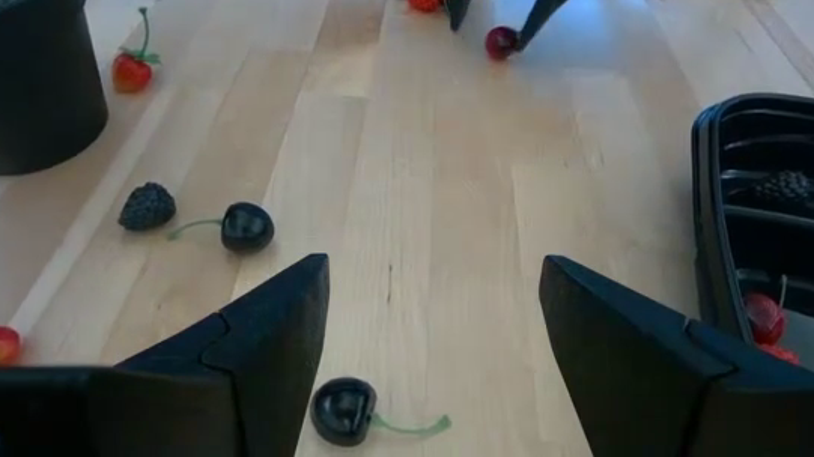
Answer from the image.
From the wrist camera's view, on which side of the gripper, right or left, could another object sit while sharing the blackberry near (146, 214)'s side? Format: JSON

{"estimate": "left"}

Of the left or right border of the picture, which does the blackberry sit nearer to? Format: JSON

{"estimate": "left"}

